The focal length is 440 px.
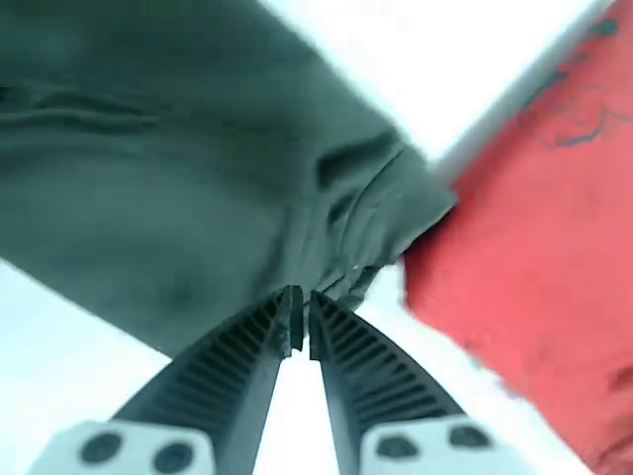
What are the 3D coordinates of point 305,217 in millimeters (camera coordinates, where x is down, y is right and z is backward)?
(-8, -8, -173)

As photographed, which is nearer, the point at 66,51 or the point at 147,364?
the point at 66,51

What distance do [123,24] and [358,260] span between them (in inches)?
4.62

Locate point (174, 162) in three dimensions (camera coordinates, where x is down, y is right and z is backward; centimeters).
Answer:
(-2.7, -5.6, -16.4)

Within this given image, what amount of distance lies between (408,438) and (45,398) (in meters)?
0.17

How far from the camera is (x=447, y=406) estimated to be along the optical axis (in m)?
0.08

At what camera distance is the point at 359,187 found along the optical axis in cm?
16.8

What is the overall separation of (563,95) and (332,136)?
8.6 centimetres

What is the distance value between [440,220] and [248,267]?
0.08 metres

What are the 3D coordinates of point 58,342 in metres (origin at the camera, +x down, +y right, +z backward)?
(0.042, -0.107, -0.178)

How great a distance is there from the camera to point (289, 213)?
173 mm

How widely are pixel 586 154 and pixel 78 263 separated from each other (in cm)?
19.4

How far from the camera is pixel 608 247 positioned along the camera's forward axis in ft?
0.56

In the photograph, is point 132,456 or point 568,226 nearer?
point 132,456

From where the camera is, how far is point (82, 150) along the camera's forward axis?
0.16 meters

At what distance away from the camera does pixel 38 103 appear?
0.15 m

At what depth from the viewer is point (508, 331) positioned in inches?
6.77

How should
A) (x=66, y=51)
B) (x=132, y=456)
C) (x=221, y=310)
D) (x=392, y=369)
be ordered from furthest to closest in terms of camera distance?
(x=221, y=310)
(x=66, y=51)
(x=392, y=369)
(x=132, y=456)

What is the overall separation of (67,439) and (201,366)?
0.094 ft

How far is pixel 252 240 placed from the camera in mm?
174

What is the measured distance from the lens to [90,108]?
155 millimetres

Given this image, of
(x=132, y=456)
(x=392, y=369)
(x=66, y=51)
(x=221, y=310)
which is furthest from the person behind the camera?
(x=221, y=310)

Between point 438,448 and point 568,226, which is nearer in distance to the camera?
point 438,448
